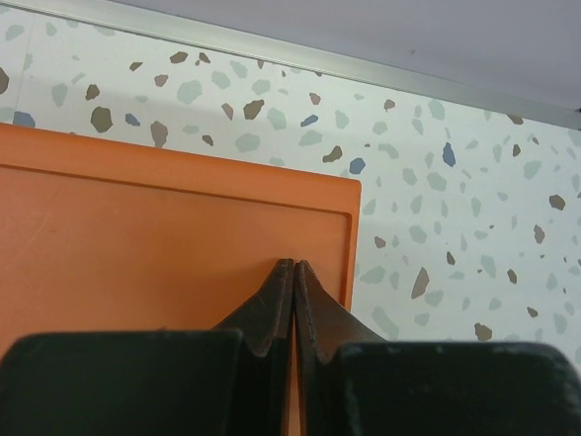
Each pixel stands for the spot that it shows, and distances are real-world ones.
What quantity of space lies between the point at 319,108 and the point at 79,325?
0.804ft

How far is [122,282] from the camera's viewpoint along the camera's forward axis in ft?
0.454

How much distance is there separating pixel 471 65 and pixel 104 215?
1.113ft

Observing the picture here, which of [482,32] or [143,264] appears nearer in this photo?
[143,264]

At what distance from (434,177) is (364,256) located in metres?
0.096

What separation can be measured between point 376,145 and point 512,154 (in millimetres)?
139

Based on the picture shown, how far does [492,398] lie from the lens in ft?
0.099

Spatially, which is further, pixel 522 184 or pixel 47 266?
pixel 522 184

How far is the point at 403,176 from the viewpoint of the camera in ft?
1.086

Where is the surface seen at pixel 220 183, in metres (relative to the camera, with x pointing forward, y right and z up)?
(0.147, -0.026, 0.013)

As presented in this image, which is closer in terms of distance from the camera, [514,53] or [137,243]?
[137,243]

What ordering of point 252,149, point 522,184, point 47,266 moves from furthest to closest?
point 522,184 → point 252,149 → point 47,266

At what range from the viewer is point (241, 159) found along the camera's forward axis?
301mm

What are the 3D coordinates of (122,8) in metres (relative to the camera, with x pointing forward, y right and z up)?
(0.297, -0.129, 0.160)

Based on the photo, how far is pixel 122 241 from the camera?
0.457 ft

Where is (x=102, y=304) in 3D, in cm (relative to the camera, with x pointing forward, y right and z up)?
(13.7, -6.6, -3.0)

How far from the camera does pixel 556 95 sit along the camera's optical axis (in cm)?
37.6

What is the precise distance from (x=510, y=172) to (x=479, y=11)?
14.5 centimetres

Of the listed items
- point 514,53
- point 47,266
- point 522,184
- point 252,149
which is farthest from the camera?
point 522,184

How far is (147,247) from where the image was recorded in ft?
0.462

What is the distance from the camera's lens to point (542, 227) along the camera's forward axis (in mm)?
359

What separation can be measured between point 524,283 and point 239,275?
0.309 metres

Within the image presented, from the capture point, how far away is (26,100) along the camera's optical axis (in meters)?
0.271
